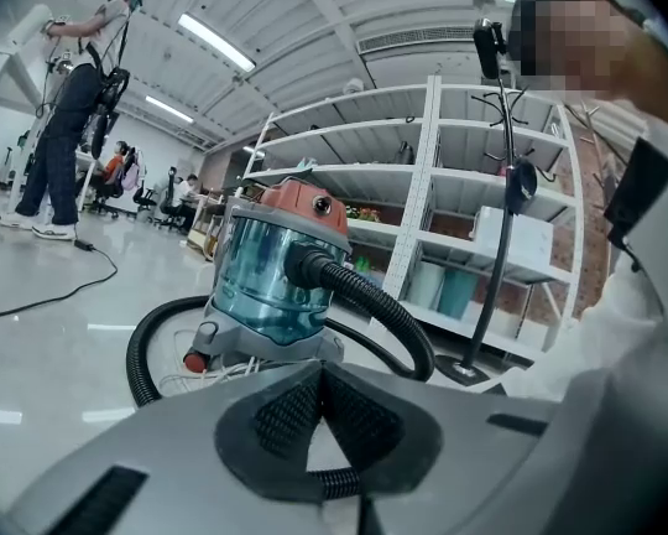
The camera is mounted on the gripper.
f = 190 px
Q1. Distance of the spot at (369, 117) relative to the spot at (458, 201) (m)?
A1. Roughly 1.27 m.

Q2. Distance of the spot at (371, 292) from the lens (m)?
A2. The depth is 0.25 m.

Q3. How much is the distance from the spot at (468, 334) to the spot at (371, 292) (m)?
A3. It comes to 0.92 m.

Q4. What is the distance between the camera and the spot at (458, 201) (m)?
A4. Roughly 1.24 m from the viewpoint.

Q5. Which is farther out, the spot at (369, 117) or the spot at (225, 318)?
A5. The spot at (369, 117) is the farther one.

Q6. Please compare the spot at (468, 334) and the spot at (354, 313) and say which is nearer to the camera.
A6. Closer: the spot at (468, 334)

